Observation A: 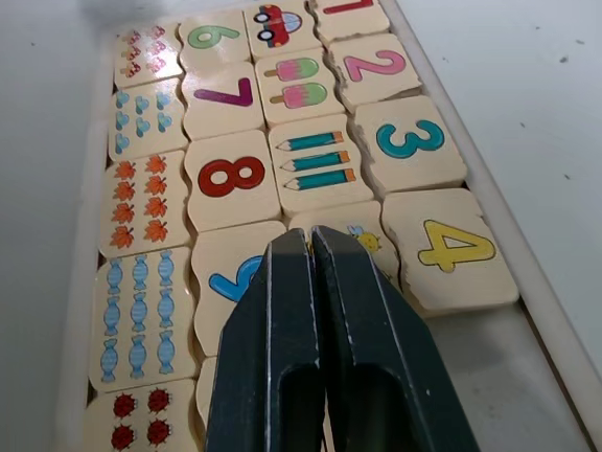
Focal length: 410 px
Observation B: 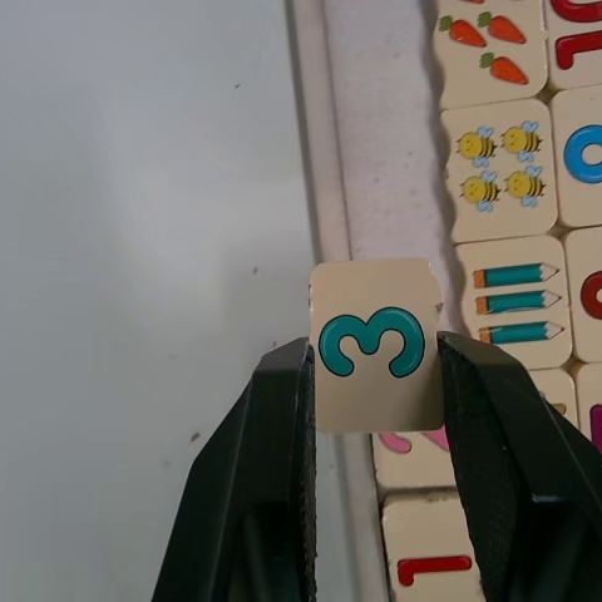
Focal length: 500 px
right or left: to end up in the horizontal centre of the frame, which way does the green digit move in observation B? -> left
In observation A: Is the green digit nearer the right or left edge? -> left
